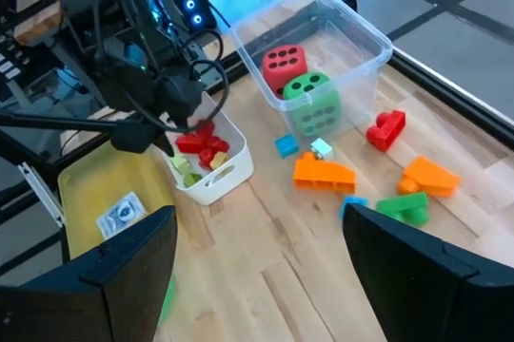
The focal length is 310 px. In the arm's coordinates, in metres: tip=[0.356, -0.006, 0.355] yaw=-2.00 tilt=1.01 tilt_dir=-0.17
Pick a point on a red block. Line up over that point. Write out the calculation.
Red block: pixel (382, 133)
Going straight down, the gripper lands at: (353, 334)
Offset right in the picture ≈ 0.100 m
Offset up in the picture ≈ 0.276 m
Picture right, in the arm's axes = (cos(yaw), sin(yaw)) = (cos(-2.00), sin(-2.00)) = (-0.416, -0.909)
Picture up, in the arm's axes = (-sin(yaw), cos(yaw)) = (0.909, -0.416)
Move = offset right × picture right + offset up × picture up = 0.100 × (-0.416, -0.909) + 0.276 × (0.909, -0.416) = (0.209, -0.206) m
New position = tip + move = (0.356, -0.006) + (0.209, -0.206) = (0.565, -0.212) m
Length of the move = √(0.209² + (-0.206)²) = 0.293 m
Lined up to begin with (within 0.02 m)? 0.293 ≥ 0.02, so no
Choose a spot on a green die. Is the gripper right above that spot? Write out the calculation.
Green die: pixel (316, 117)
Going straight down, the gripper lands at: (353, 334)
Offset right in the picture ≈ 0.009 m, ignoring height (the point only appears left of the landing spot because of the viewpoint)
Offset up in the picture ≈ 0.285 m
Picture right, in the arm's axes = (cos(yaw), sin(yaw)) = (cos(-2.00), sin(-2.00)) = (-0.416, -0.909)
Picture up, in the arm's axes = (-sin(yaw), cos(yaw)) = (0.909, -0.416)
Move = offset right × picture right + offset up × picture up = 0.009 × (-0.416, -0.909) + 0.285 × (0.909, -0.416) = (0.255, -0.127) m
New position = tip + move = (0.356, -0.006) + (0.255, -0.127) = (0.611, -0.133) m
Length of the move = √(0.255² + (-0.127)²) = 0.285 m
Lined up (within 0.02 m)? 0.285 ≥ 0.02, so no
